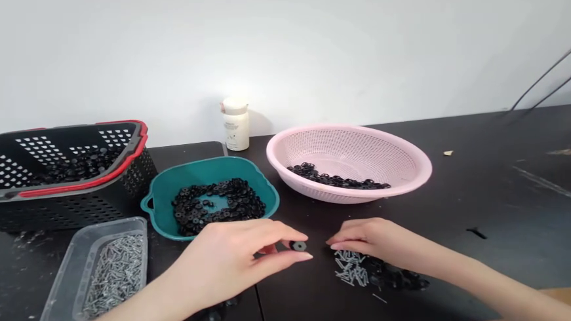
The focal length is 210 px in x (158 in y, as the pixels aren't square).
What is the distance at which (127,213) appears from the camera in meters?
0.314

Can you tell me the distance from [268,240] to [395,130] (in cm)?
75.8

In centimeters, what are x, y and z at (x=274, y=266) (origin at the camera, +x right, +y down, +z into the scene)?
(-1.0, 11.9, 17.9)

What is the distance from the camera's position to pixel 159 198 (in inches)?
13.39

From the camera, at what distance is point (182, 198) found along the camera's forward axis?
1.311 feet

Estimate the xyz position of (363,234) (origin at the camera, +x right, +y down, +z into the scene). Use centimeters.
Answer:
(10.0, 13.1, 31.8)

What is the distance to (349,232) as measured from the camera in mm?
332

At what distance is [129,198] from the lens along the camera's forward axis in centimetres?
30.8

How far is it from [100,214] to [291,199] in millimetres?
367

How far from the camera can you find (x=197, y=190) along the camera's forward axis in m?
0.426

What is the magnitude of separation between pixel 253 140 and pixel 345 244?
407 millimetres

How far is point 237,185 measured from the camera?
1.435ft

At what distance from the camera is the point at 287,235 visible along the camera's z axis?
0.182 m

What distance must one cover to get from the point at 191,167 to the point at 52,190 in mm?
237

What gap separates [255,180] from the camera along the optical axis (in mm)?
415

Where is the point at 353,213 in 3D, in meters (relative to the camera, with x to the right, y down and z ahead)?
(0.124, 0.136, 0.454)

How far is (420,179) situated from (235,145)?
39.2 cm
